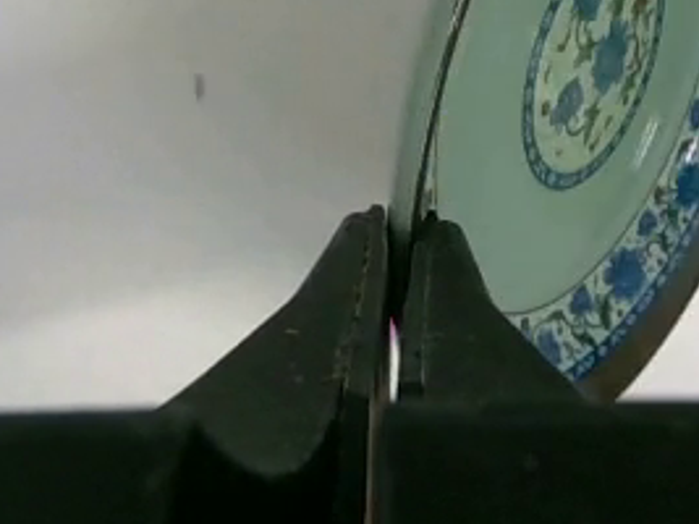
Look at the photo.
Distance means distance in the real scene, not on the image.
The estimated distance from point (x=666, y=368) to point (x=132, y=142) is 171 mm.
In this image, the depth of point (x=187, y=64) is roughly 265 mm.
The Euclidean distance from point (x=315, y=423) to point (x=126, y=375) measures 230 mm.
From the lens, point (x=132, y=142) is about 273 mm away.
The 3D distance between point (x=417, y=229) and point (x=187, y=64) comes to 145 mm.
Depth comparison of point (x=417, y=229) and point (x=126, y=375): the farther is point (x=126, y=375).
